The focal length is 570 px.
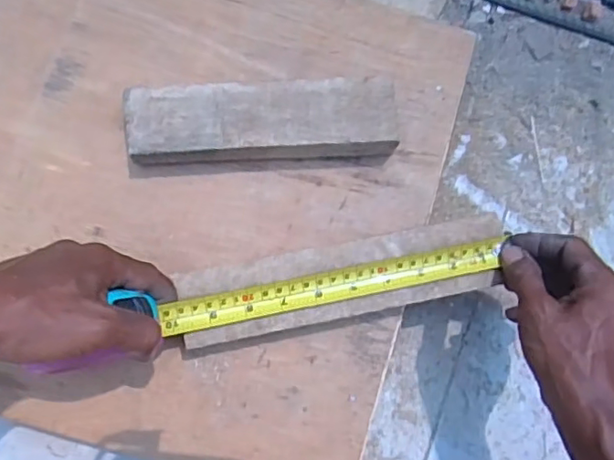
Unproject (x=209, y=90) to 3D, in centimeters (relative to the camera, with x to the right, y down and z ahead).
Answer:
(-7.3, -10.4, 42.5)

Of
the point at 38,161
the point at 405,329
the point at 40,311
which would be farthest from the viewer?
the point at 405,329

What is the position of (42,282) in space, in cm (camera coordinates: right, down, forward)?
(-13.6, 2.7, 29.3)

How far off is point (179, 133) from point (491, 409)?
36.1 centimetres

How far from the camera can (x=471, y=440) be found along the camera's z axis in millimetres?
506

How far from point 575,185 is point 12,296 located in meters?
0.49

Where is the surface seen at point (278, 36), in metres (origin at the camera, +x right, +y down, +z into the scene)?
(-0.024, -0.161, 0.474)

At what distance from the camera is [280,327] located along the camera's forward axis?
40.2 cm

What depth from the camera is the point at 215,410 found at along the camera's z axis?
16.78 inches

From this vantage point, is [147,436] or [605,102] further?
[605,102]

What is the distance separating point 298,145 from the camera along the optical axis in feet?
1.39

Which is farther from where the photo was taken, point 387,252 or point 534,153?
point 534,153

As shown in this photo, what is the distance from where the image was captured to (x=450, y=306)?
1.716ft

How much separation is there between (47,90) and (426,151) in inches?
12.11

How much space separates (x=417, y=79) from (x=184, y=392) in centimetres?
31.3

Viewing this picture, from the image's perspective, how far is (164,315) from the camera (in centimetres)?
39.3

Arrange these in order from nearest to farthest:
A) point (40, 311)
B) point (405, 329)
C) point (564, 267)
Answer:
1. point (40, 311)
2. point (564, 267)
3. point (405, 329)

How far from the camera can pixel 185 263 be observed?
1.427 ft

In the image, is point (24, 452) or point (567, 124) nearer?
point (24, 452)

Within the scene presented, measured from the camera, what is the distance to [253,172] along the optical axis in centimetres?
45.0

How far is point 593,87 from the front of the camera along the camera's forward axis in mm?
564

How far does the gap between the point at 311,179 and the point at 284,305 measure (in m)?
0.11

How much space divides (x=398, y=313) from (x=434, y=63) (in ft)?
0.69
